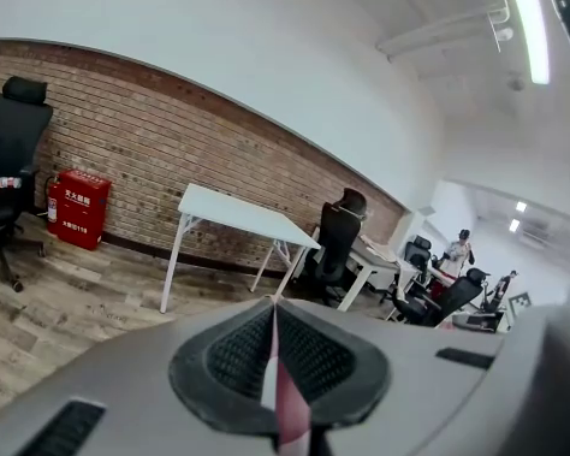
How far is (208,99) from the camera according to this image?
43.12 inches

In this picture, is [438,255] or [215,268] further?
[438,255]

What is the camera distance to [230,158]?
1.347 metres

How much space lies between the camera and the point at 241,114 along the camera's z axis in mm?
1240

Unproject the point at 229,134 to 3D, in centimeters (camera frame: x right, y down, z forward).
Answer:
(-43.4, -73.3, 126.6)

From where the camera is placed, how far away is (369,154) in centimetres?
175.8

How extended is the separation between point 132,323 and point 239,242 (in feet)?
3.536

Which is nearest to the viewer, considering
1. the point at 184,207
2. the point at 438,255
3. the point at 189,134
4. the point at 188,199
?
the point at 184,207

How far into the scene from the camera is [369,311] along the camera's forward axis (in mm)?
2226

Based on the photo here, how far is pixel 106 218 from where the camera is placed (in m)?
1.090

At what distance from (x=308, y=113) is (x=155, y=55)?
1.228 meters

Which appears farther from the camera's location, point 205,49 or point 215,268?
point 215,268

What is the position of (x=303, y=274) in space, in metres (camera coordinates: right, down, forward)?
(0.219, 0.551, 2.112)

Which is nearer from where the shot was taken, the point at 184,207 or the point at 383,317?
the point at 184,207

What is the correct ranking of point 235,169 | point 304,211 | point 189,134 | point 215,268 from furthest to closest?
point 304,211 > point 215,268 > point 235,169 > point 189,134

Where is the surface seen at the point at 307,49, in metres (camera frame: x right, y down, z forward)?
(0.209, -1.438, 1.083)

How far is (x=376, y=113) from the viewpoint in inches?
62.86

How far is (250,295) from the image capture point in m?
1.577

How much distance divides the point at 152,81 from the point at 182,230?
1162 mm

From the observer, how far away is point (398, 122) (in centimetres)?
176.7

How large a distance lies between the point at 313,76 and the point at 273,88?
15.23 inches

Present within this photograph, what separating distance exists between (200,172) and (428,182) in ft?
10.229

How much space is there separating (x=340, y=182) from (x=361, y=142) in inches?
18.43
